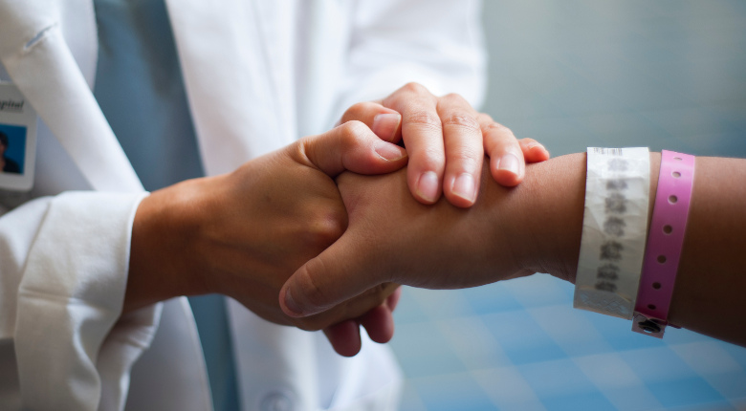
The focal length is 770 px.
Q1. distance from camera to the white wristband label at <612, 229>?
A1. 32.7 cm

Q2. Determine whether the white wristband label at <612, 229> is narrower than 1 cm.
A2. no

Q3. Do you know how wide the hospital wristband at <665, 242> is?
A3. 1.5 cm

